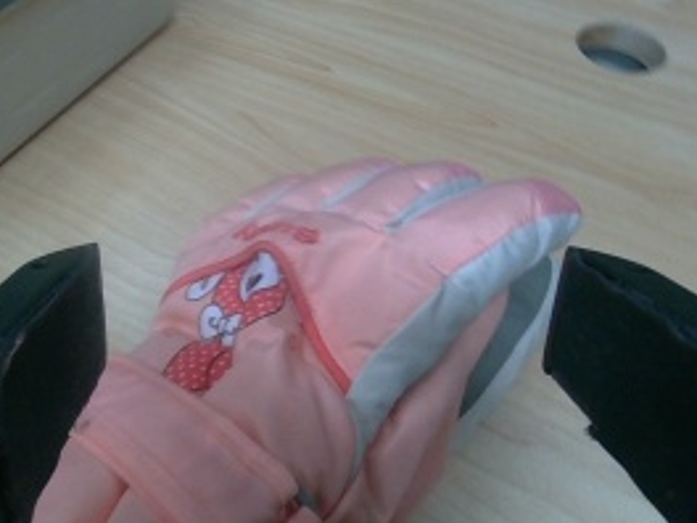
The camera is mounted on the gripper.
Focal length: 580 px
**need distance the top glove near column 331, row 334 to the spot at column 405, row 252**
30 millimeters

